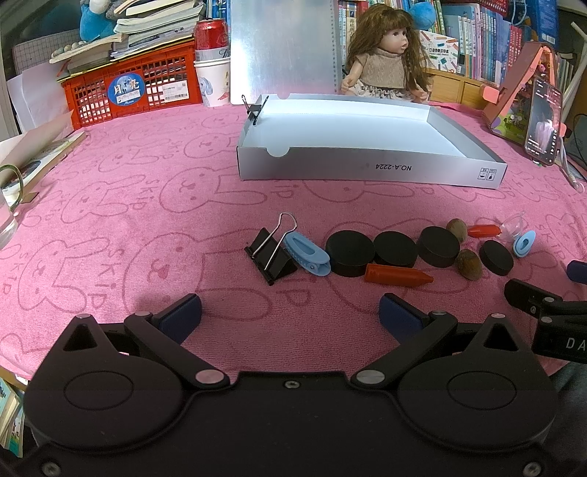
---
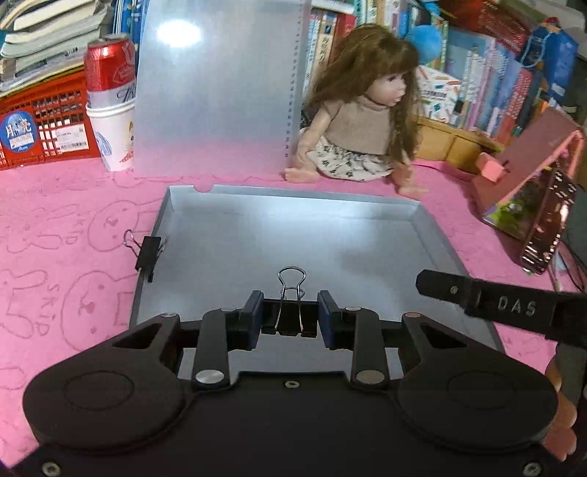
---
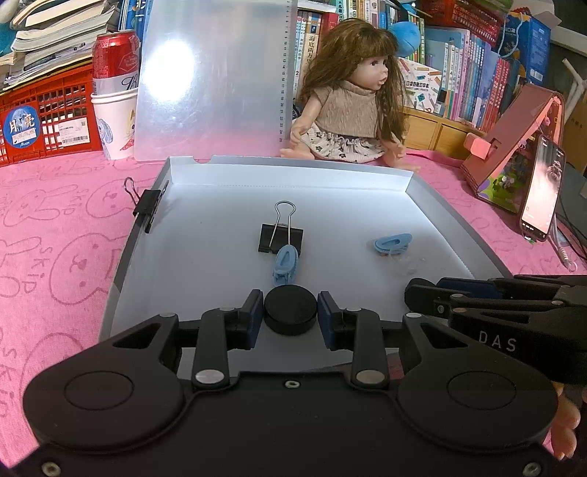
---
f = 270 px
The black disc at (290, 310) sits 0.149 m from the camera.
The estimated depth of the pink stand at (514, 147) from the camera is 0.322 m.
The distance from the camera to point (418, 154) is 0.501 m.
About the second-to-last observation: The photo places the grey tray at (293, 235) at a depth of 0.278 m.
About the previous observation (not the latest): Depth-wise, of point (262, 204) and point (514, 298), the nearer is point (514, 298).
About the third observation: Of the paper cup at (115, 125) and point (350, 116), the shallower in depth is the paper cup at (115, 125).
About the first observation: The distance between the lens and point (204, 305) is 0.155 m.
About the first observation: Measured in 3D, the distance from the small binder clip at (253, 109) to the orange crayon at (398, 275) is 0.279 m.
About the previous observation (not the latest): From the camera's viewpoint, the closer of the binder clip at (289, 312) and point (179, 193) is the binder clip at (289, 312).
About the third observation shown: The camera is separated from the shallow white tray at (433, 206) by 0.292 m.
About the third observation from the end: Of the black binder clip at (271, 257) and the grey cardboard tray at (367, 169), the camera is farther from the grey cardboard tray.
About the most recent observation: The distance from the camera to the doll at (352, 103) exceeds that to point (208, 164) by 0.093 m.
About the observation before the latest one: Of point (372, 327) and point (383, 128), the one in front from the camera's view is point (372, 327).
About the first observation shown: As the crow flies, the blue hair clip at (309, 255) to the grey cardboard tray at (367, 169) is 0.123 m.
